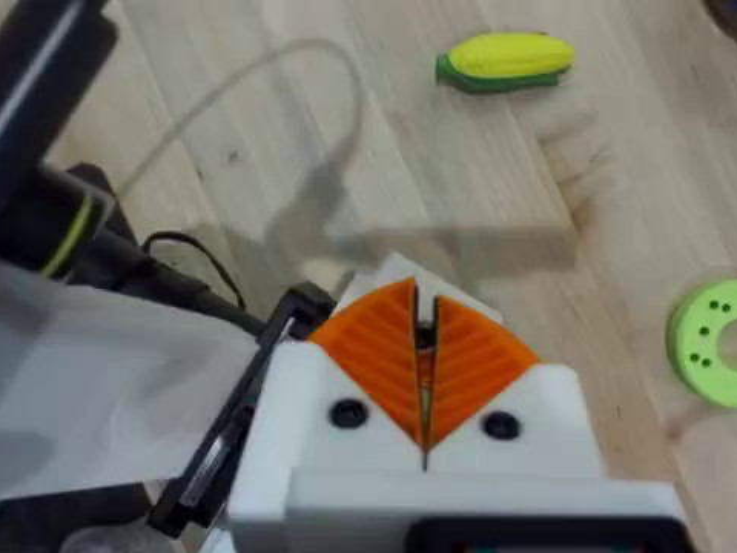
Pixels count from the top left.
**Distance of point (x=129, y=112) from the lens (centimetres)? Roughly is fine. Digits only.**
41

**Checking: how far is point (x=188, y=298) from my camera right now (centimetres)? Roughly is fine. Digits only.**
22

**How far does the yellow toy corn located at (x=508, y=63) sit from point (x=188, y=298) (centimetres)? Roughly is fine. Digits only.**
25

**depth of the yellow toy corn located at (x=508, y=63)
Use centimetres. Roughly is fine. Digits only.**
35

